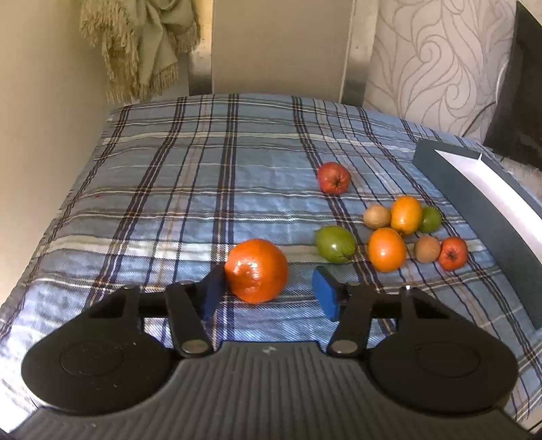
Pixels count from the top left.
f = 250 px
How much distance lies between the surface at x=197, y=295 and the surface at x=365, y=258, point to point? A rough figure will do.
=> I'd say 142 millimetres.
Guess how far the surface at x=473, y=304 is from the lens. A rough figure will do.
=> Approximately 144 millimetres.
Pick the farther one: the surface at x=369, y=304 or the surface at x=365, y=258.
=> The surface at x=365, y=258 is further away.
